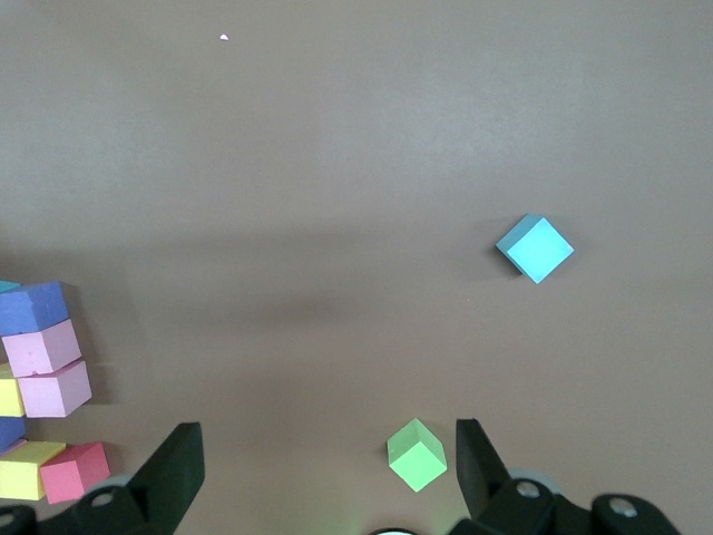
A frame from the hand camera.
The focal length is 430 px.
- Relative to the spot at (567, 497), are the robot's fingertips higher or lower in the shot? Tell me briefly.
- In the shot, the robot's fingertips appear higher than the spot at (567, 497).
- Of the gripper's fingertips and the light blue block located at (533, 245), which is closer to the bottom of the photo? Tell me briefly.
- The gripper's fingertips are closer to the bottom edge than the light blue block located at (533, 245).
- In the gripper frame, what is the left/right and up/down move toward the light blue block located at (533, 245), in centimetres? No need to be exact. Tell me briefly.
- Move 23 centimetres to the right and 5 centimetres up.
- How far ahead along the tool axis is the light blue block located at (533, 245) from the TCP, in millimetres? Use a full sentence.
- In the pointing direction, the distance still to close between the jaws and the light blue block located at (533, 245) is 370 millimetres.
